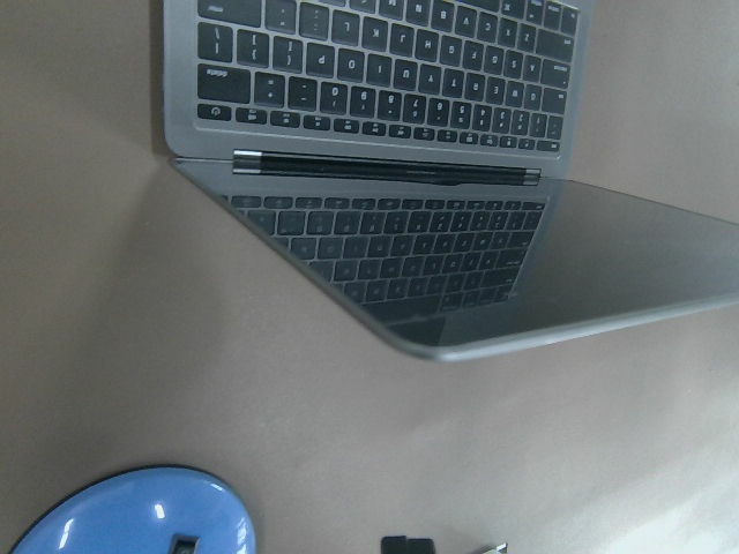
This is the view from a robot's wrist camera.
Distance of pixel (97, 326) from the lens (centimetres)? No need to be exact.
Pixel (97, 326) sits about 27 cm away.
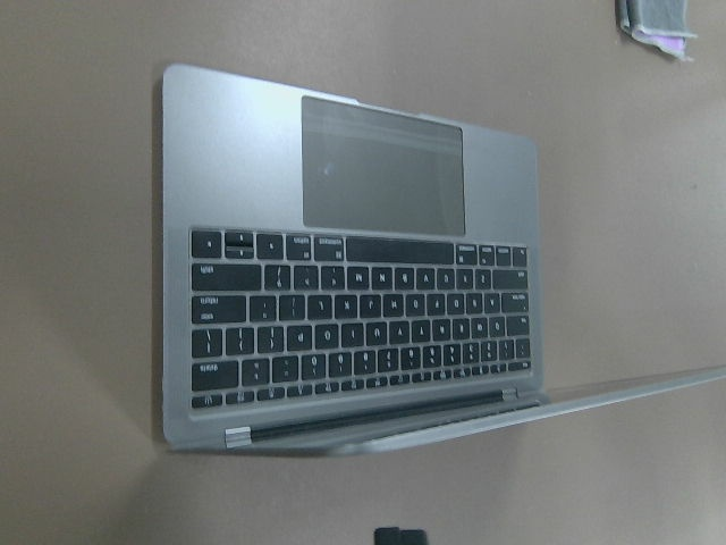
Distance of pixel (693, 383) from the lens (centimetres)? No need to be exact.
Pixel (693, 383) sits about 57 cm away.
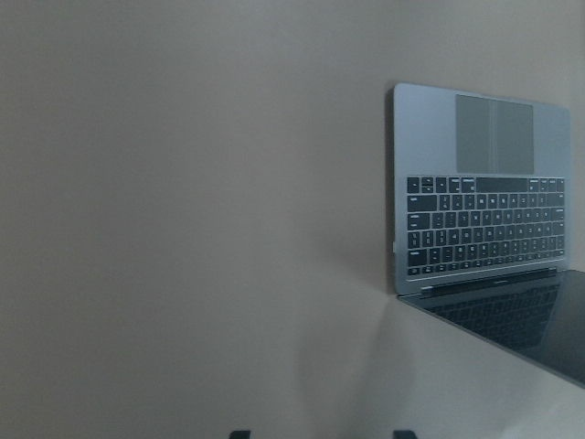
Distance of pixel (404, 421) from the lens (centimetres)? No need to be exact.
Pixel (404, 421) sits about 45 cm away.
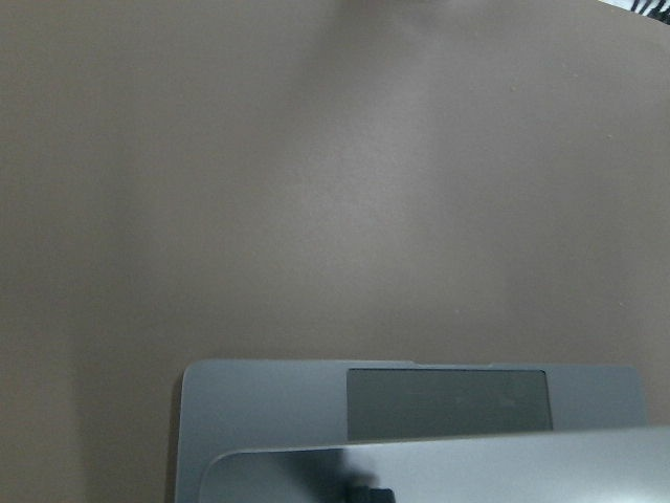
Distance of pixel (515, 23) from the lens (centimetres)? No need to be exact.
Pixel (515, 23) sits about 40 cm away.
